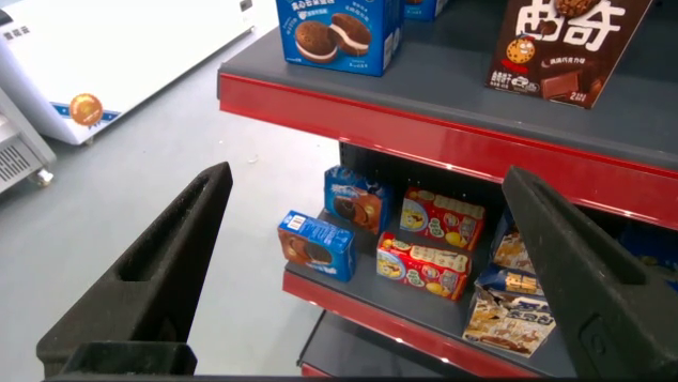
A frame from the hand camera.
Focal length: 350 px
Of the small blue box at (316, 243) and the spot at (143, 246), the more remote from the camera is the small blue box at (316, 243).
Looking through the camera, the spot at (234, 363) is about 41.8 inches away.
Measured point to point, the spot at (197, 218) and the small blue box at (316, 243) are 19.4 inches apart.
